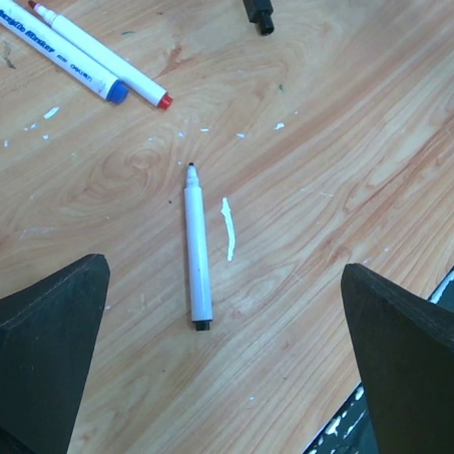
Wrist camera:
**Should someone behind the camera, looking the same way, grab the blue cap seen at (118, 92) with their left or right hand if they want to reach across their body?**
right

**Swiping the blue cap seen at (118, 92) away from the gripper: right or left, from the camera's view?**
left

